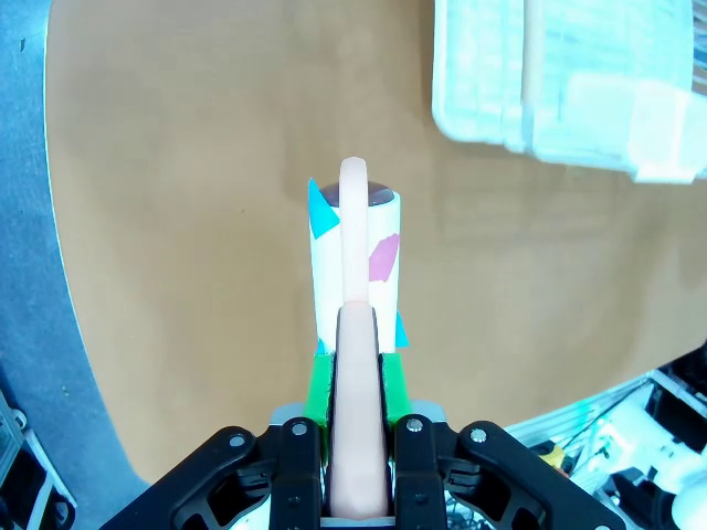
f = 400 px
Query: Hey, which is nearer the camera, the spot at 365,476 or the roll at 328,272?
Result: The spot at 365,476.
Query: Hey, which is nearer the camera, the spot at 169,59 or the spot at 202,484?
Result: The spot at 202,484.
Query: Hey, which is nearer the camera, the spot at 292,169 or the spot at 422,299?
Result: The spot at 292,169.
